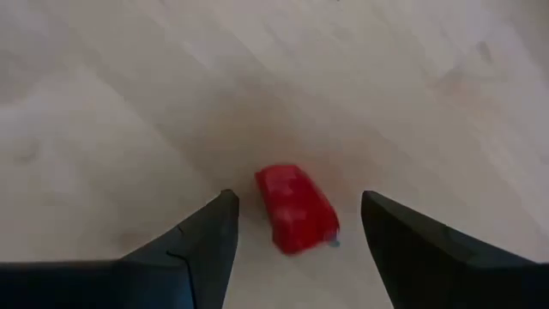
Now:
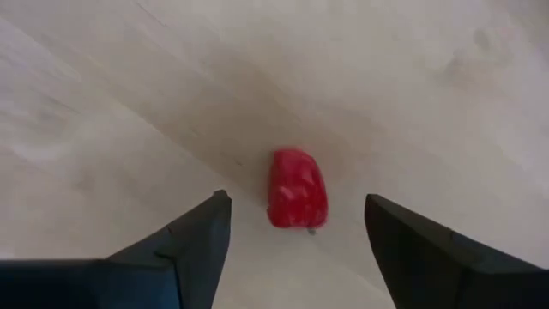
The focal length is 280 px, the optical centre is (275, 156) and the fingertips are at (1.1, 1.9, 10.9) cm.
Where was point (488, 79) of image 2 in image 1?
[488, 96]
